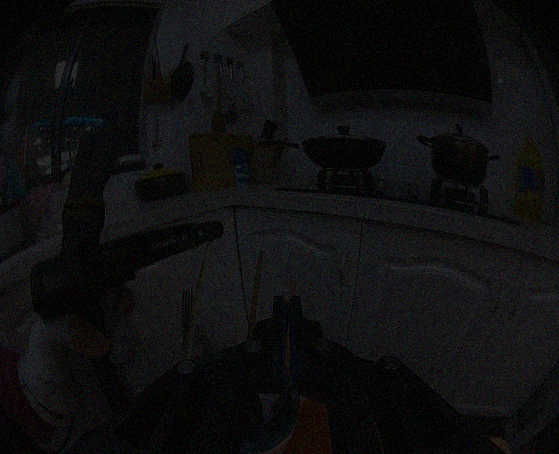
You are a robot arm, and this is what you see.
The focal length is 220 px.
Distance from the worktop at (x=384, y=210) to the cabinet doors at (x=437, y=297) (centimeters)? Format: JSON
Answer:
{"result_cm": 26.3}
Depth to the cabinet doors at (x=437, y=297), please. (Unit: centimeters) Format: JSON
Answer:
{"result_cm": 42.6}
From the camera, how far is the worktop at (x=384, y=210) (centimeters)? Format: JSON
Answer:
{"result_cm": 43.5}
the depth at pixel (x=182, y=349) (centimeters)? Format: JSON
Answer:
{"result_cm": 65.7}
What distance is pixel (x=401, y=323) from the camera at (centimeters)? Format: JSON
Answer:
{"result_cm": 50.5}
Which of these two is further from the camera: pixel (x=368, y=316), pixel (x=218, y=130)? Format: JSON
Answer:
{"result": "pixel (x=218, y=130)"}
